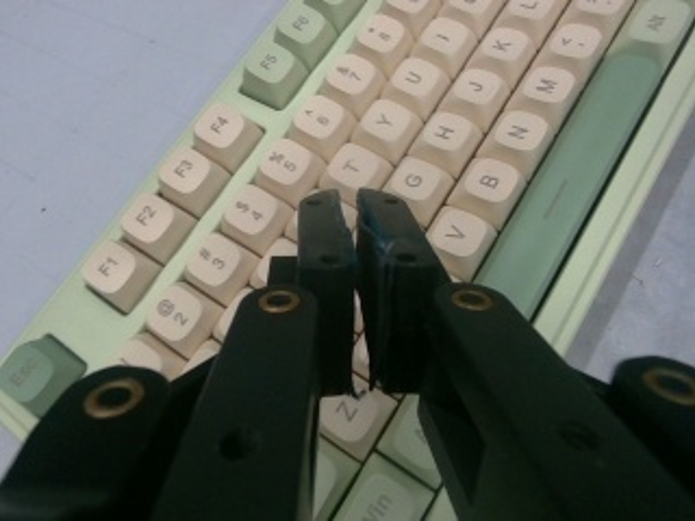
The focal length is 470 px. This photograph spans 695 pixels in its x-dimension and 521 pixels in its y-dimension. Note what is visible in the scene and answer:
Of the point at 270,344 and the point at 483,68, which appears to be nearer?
the point at 270,344

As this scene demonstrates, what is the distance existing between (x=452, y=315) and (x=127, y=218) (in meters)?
0.110

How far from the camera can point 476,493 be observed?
6.5cm

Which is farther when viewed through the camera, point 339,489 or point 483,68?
point 483,68

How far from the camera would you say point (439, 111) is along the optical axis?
0.496 feet

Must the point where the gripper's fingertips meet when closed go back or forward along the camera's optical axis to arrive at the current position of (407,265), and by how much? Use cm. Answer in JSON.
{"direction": "back", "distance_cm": 2.5}

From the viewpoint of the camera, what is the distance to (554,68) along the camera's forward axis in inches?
5.84

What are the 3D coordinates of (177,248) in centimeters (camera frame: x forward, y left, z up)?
(14.7, 5.4, 0.4)

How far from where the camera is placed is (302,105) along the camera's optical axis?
0.153 m

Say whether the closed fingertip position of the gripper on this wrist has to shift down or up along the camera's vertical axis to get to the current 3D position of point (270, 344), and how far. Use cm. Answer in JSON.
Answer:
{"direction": "down", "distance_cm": 1.7}

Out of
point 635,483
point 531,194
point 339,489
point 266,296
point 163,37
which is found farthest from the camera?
point 163,37

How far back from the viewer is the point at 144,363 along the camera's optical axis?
0.129 m

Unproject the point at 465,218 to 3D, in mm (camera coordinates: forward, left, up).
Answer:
(134, -33, 12)

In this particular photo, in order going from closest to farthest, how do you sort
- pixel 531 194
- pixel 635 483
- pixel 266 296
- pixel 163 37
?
pixel 635 483 < pixel 266 296 < pixel 531 194 < pixel 163 37

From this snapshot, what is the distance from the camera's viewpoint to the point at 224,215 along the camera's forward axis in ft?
0.464

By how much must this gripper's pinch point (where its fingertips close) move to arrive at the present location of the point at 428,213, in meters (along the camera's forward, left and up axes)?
(0.032, -0.024, 0.009)

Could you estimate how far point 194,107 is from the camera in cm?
21.0

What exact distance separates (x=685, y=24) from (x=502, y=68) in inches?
2.19

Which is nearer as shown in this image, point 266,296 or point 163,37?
point 266,296

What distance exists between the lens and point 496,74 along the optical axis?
0.493 feet

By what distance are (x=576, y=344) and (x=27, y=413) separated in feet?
0.545

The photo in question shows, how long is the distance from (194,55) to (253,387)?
0.209 meters

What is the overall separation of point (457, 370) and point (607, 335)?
97 mm

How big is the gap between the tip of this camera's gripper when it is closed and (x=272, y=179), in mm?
48

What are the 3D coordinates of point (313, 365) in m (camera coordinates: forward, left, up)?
(0.067, 0.005, -0.015)

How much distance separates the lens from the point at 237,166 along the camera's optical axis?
6.11 inches

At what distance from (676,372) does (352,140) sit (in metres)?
0.110
